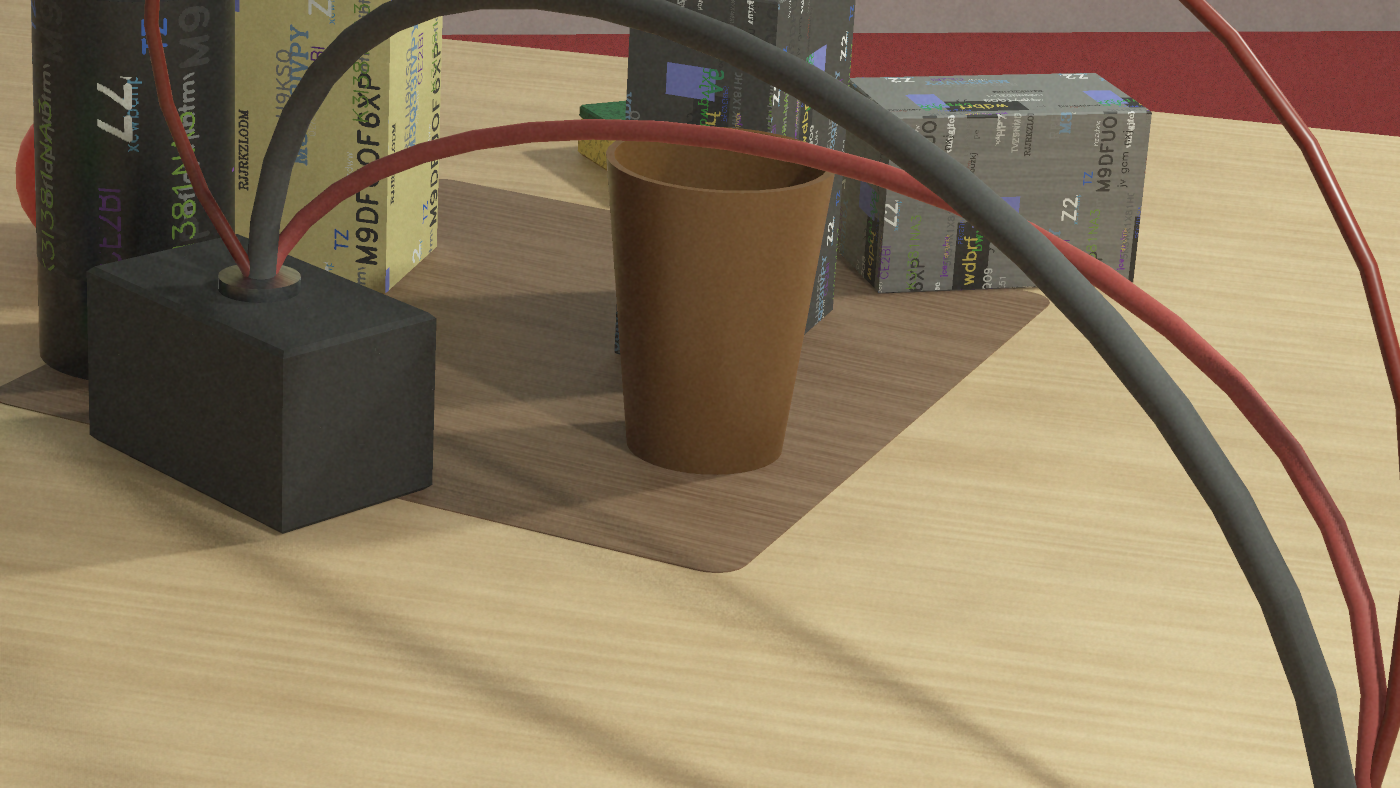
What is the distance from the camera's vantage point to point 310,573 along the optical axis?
3.385 feet

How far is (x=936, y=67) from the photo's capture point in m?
4.420

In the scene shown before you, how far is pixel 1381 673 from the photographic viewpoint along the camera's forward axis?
806mm

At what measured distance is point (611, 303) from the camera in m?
1.302

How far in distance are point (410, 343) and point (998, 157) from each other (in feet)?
1.145

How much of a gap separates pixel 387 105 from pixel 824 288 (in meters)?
0.197

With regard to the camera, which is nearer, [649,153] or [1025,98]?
[649,153]

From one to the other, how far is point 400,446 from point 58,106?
0.643 ft

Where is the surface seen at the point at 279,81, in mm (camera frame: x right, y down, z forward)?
(-174, -129, 1275)

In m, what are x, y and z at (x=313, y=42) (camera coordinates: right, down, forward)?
(-0.159, -0.144, 1.265)

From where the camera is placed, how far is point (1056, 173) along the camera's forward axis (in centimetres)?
133.4

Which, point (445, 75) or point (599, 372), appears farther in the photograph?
point (445, 75)

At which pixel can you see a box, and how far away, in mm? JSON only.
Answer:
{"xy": [1021, 152], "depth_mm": 1326}

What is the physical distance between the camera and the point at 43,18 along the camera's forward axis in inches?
45.14

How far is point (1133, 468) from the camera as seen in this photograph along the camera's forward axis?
116.0cm

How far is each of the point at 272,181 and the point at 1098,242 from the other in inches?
16.64

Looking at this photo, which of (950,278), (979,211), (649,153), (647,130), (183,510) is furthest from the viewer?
(950,278)

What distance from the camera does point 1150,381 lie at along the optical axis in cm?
78.0
